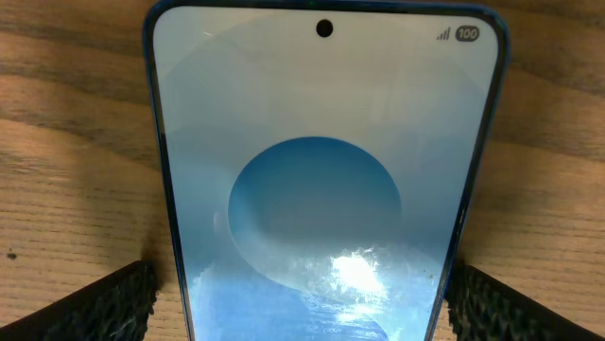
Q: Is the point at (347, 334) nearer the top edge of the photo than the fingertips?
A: no
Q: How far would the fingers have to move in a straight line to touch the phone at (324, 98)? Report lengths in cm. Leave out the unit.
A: 5.7
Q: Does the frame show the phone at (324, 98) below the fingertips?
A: no
